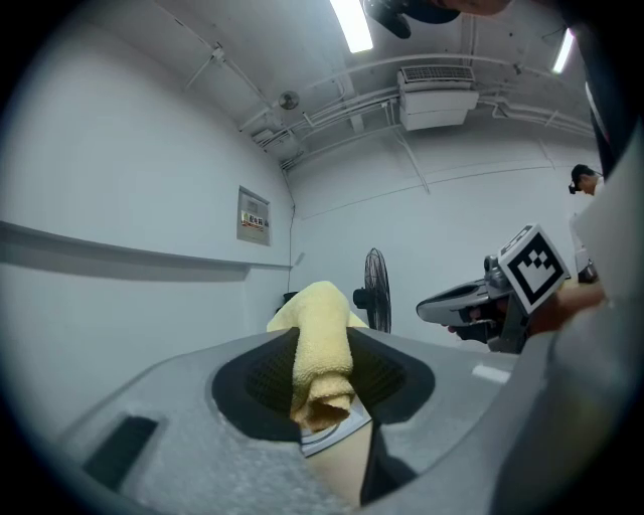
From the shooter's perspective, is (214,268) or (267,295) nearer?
(214,268)

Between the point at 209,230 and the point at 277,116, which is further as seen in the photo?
the point at 277,116

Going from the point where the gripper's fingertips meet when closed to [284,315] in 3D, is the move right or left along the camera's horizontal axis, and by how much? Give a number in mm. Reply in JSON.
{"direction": "left", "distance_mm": 37}

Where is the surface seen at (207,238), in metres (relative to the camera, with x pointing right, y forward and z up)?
(-0.793, 0.917, 0.113)

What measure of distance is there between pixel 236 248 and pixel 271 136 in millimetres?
1420

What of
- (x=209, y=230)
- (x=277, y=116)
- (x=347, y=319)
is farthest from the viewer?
(x=277, y=116)

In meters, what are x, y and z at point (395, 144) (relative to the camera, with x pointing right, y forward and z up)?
(0.957, 1.580, 1.425)

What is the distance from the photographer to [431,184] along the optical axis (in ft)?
4.622

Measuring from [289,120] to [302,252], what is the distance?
5.412 feet

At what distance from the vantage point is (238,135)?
1.266 meters

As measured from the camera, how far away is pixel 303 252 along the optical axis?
6.345 ft

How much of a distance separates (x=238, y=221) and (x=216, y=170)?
48.3 cm

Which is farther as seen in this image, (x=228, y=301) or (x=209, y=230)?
(x=228, y=301)

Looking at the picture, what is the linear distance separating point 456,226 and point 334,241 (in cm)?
136.7

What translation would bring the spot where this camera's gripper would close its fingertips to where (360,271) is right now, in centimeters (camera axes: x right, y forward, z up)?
(42.3, 151.8, -12.2)

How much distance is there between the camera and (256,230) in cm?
142.5

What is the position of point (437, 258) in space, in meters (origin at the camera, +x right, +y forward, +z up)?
(1.178, 1.329, -0.030)

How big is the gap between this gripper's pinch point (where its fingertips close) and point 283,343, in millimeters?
44

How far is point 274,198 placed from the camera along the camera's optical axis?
174.7 cm

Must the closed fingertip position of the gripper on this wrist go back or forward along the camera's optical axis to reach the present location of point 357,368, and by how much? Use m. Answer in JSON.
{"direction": "back", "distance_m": 0.036}

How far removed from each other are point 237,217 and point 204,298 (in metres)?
0.730

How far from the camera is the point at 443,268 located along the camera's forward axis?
1.294 meters

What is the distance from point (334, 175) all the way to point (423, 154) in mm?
1162

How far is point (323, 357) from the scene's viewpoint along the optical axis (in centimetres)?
7.2

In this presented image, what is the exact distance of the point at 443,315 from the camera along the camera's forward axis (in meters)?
0.155

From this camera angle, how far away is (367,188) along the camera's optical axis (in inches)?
66.58

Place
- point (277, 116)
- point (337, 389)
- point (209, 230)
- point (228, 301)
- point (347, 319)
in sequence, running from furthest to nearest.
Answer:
point (277, 116)
point (228, 301)
point (209, 230)
point (347, 319)
point (337, 389)
